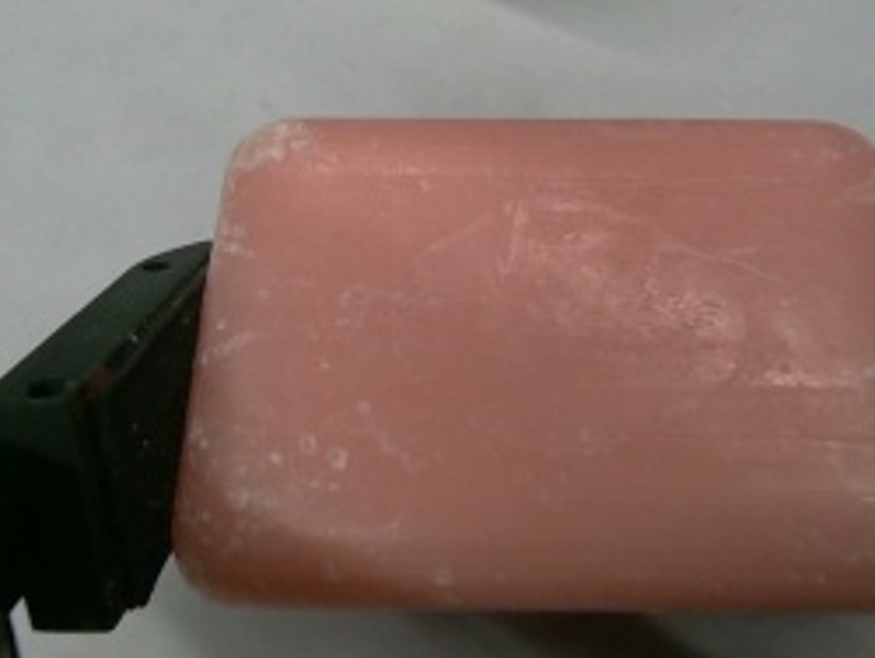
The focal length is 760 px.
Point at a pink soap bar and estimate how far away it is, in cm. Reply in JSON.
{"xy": [568, 393], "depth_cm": 7.0}
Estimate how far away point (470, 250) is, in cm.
7.6
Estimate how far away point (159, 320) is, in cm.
7.7
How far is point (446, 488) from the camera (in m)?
0.068
